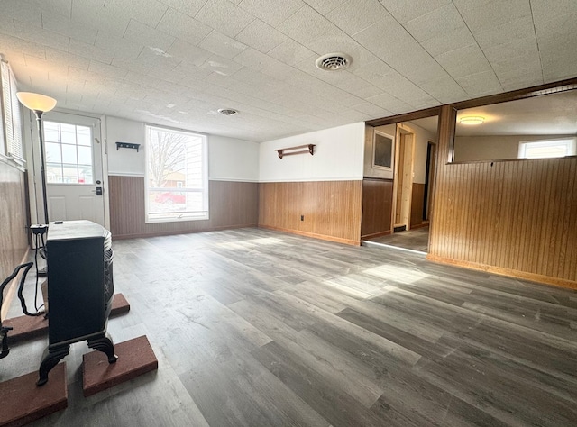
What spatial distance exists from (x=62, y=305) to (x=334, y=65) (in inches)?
115

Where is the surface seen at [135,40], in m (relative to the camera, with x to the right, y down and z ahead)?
(-1.41, -1.60, 2.27)

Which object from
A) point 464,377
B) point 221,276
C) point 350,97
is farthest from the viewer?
point 350,97

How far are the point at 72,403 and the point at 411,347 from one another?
6.37 feet

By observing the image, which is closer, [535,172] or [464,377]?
[464,377]

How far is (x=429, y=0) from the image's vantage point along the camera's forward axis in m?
1.73

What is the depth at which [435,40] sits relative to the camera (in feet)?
7.11

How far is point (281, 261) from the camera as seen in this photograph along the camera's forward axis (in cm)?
363

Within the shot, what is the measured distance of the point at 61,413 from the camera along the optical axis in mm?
1139

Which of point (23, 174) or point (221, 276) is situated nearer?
point (221, 276)

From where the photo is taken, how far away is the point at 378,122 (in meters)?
4.65

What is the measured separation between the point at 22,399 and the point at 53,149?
4732 millimetres

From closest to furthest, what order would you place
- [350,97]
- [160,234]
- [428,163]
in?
[350,97] → [160,234] → [428,163]

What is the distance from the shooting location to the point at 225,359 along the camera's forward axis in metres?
1.51

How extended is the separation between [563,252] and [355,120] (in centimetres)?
350

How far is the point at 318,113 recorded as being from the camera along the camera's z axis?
14.1 ft

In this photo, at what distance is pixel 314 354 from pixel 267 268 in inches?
69.2

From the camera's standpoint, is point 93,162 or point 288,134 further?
point 288,134

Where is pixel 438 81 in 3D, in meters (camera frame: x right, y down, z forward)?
(1.80, -1.58, 2.94)

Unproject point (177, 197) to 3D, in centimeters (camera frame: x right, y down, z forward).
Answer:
(-271, -38, 599)

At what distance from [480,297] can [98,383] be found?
10.5 feet

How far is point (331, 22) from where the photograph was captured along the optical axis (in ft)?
6.43

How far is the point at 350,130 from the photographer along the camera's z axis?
5035 mm
